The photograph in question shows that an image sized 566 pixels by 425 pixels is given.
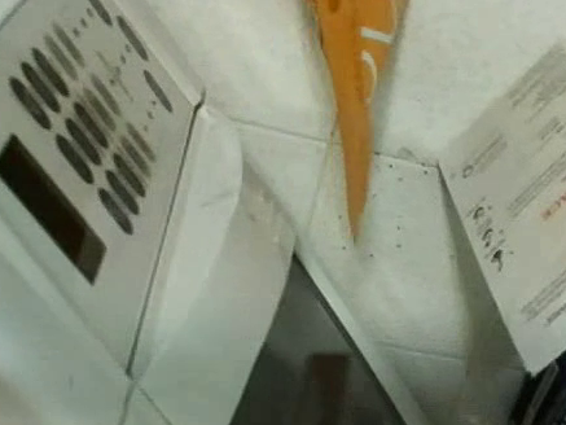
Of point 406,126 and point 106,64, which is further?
point 406,126

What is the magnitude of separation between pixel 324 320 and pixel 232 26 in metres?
0.142

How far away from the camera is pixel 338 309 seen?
481mm

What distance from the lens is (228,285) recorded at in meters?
0.295

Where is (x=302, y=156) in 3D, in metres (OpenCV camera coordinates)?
(0.010, -0.027, 0.462)

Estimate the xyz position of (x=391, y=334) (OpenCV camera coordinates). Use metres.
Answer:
(0.059, 0.066, 0.507)

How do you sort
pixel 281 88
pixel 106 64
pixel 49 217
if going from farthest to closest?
pixel 281 88 > pixel 106 64 > pixel 49 217

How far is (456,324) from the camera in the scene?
19.82 inches

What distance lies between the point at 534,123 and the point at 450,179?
0.051 meters

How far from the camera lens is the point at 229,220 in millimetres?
323

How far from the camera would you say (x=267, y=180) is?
18.41 inches

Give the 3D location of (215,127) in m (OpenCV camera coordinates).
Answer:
(-0.026, -0.034, 0.397)

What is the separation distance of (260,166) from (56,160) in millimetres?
213

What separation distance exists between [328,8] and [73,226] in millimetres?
107

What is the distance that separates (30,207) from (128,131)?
0.084 meters

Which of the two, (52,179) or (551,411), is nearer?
(52,179)

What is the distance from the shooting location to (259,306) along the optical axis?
0.988 ft

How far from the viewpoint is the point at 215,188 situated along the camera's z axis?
0.345m

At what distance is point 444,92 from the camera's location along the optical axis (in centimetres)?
44.5

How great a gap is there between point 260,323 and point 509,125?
178mm

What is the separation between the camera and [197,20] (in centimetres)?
43.4

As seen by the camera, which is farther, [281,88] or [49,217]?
[281,88]

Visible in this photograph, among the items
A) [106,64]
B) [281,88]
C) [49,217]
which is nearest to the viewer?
[49,217]
